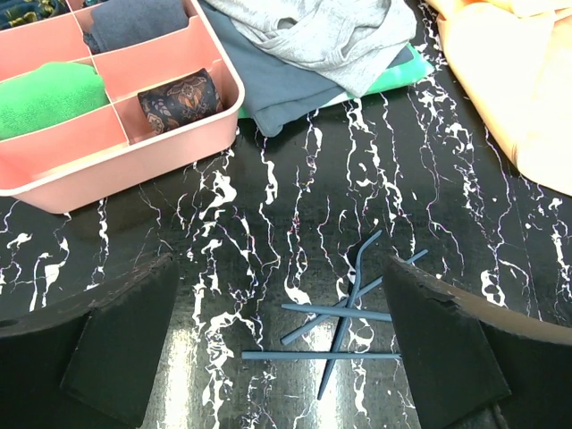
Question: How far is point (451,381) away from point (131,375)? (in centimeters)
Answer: 9.0

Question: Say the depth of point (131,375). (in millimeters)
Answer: 101

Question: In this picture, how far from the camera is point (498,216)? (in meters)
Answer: 0.412

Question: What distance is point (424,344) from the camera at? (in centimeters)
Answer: 10.9

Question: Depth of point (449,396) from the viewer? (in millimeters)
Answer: 93

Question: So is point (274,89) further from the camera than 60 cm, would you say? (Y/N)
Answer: N

